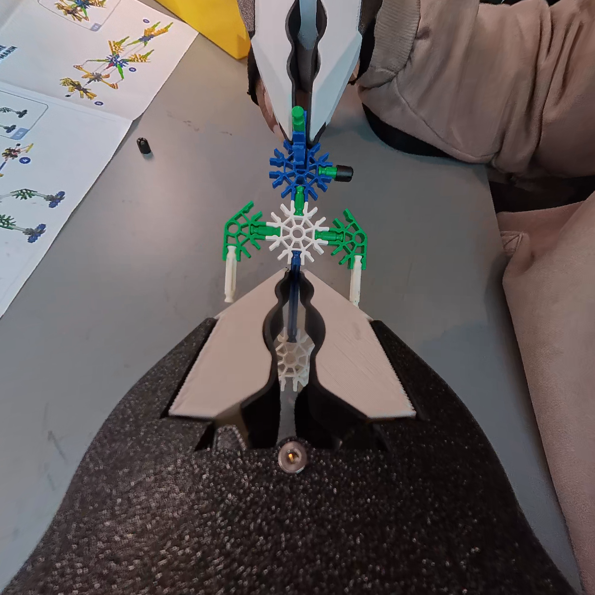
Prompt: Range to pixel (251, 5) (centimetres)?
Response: 14.9

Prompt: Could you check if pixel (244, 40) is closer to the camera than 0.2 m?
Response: Nope.

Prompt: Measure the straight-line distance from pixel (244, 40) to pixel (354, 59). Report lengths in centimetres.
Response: 21.9

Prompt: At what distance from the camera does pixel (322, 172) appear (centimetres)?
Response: 14.8

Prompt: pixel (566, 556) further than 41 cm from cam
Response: Nope.

